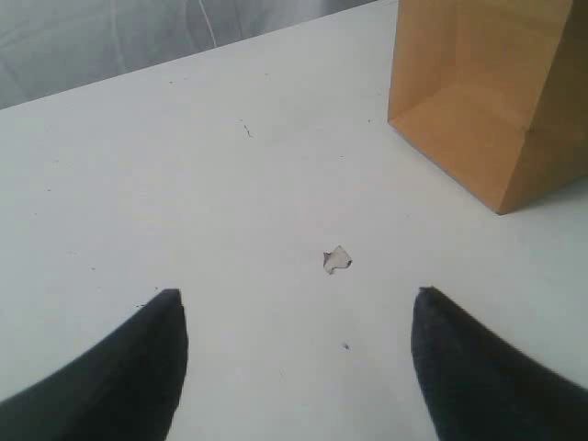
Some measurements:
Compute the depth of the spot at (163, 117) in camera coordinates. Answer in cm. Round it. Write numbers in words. fifty-five centimetres
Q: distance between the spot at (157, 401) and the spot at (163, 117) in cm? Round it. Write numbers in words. forty-nine centimetres
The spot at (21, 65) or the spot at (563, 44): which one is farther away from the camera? the spot at (21, 65)
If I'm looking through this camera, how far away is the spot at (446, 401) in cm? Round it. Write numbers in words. ten centimetres
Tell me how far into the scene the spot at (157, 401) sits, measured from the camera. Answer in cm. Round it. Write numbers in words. ten centimetres
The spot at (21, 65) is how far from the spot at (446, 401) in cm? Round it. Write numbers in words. seventy-nine centimetres
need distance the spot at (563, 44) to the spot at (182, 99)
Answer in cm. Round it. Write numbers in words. forty-three centimetres
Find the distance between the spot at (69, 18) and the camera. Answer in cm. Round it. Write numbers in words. sixty-eight centimetres
